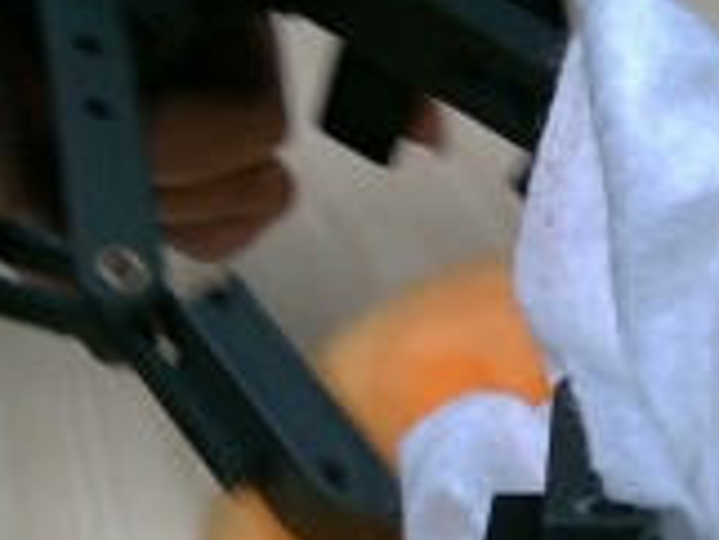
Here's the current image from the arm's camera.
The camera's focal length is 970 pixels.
- I need to know which of the surface at <51, 354> and the surface at <194, 203> is farther from the camera.
= surface at <51, 354>
- Guess how far the surface at <6, 252> is from the lens. Measure in mm. Number only.
= 141
- Camera distance of the surface at <672, 368>? Measure in mm. Number only.
= 77
- depth from camera for the surface at <417, 310>
Measure in mm. Number only.
= 143
- Is the distance from the camera to the surface at <64, 109> greater than the distance to the surface at <493, 426>? Answer yes or no.
= Yes
